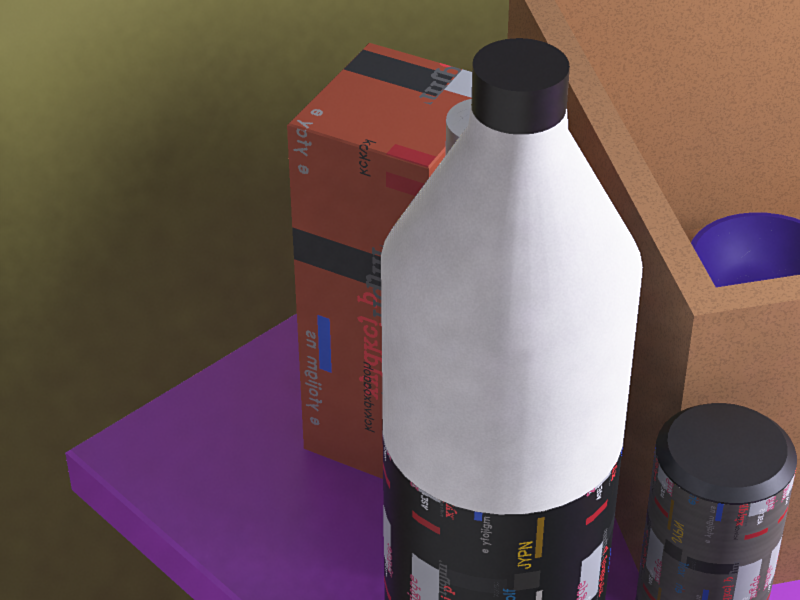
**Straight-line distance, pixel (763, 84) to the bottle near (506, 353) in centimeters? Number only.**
41.3

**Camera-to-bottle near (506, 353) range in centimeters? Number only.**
57.0

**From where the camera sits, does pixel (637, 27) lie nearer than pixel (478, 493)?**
nope

